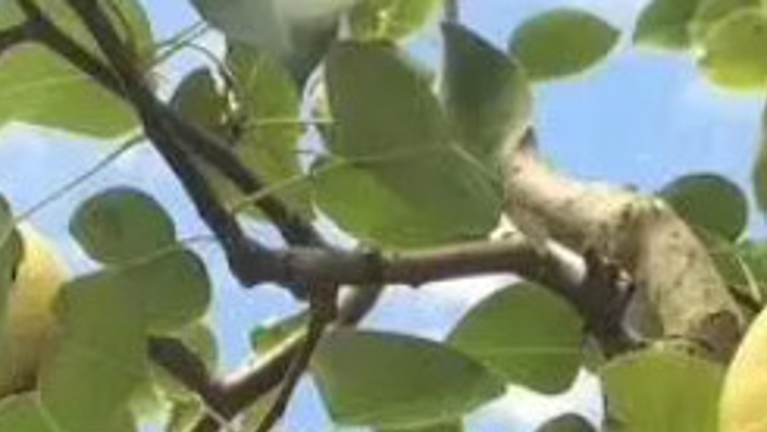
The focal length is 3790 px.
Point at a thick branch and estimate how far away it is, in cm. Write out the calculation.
Location: (630, 248)
Edges: (508, 158), (740, 330)
Size in pixels = √((740 - 508)² + (330 - 158)²) = 289 px
Actual size ≈ 7.7 cm
Distance = focal length · actual size / size in pixels = 3790 · 7.7 / 289 = 101.0 cm
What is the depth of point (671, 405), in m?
0.893
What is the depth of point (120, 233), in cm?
103.7
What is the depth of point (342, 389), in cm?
104.6
